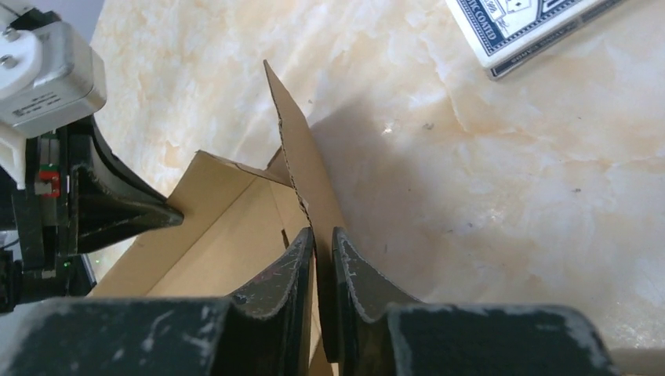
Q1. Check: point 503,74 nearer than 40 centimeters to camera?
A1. yes

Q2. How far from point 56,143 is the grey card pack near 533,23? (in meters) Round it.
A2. I get 0.26 meters.

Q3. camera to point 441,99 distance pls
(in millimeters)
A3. About 212 millimeters from the camera.

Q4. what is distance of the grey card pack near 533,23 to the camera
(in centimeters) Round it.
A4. It's 17 centimeters away.

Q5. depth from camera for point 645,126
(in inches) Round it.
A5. Point 645,126 sits about 6 inches away.

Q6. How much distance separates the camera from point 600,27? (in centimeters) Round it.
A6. I'd estimate 17 centimeters.

